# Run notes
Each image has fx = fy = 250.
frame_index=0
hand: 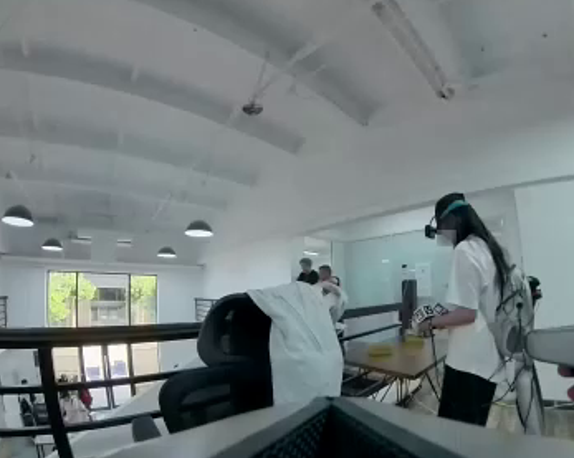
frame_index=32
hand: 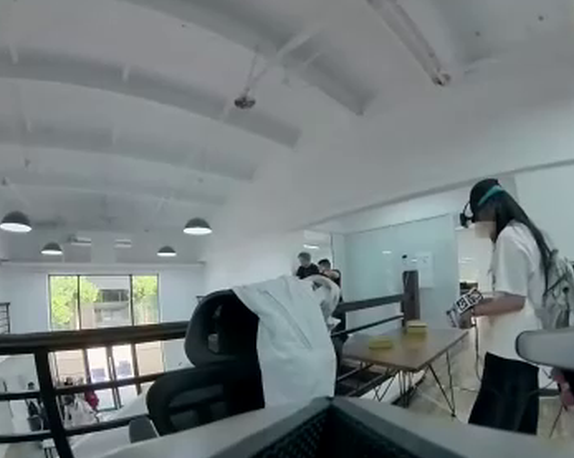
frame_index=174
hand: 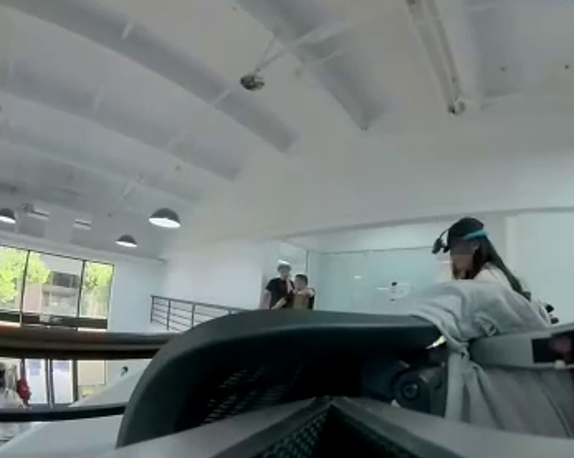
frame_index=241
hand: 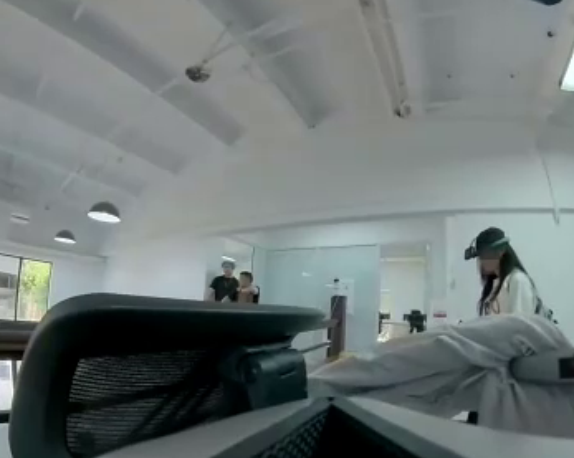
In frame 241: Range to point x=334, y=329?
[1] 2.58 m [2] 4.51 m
[1]
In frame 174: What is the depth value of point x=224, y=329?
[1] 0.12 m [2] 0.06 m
[1]
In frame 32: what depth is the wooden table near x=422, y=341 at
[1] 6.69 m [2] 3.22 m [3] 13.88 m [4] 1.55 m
[4]
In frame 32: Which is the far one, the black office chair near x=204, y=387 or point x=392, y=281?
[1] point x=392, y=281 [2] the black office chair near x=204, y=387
[1]
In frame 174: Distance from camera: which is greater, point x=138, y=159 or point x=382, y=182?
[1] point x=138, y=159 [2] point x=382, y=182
[1]
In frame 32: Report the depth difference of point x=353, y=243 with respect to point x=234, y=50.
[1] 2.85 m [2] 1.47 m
[1]
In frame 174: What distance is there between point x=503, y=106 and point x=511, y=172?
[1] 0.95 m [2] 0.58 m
[1]
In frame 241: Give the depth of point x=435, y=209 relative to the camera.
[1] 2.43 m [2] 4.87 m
[1]
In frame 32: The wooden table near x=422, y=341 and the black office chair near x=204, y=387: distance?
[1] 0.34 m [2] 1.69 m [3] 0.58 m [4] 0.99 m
[2]
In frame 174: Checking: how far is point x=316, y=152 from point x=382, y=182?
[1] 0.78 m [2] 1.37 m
[2]
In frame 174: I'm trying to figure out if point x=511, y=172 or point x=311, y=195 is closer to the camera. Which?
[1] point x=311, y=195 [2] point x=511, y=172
[2]
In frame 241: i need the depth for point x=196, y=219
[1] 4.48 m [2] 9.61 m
[1]
